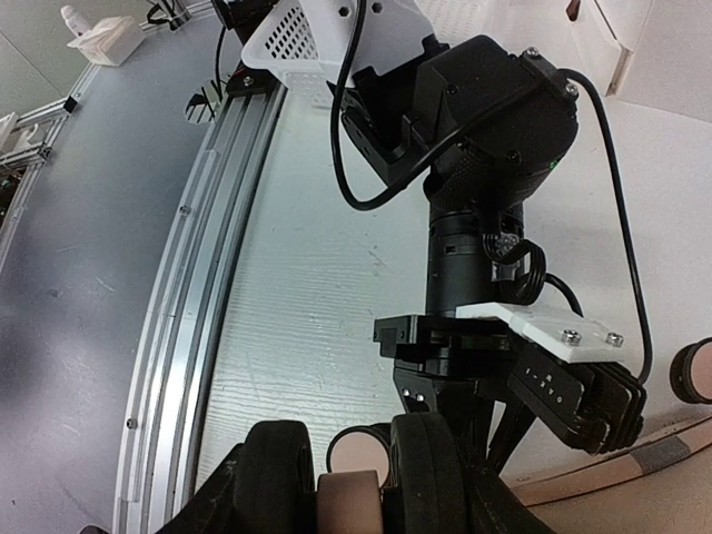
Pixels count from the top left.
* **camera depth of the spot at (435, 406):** 17 cm
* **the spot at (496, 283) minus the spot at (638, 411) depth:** 9 cm
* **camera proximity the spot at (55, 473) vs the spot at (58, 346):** The spot at (55, 473)
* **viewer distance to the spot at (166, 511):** 29 cm
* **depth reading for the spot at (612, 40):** 31 cm
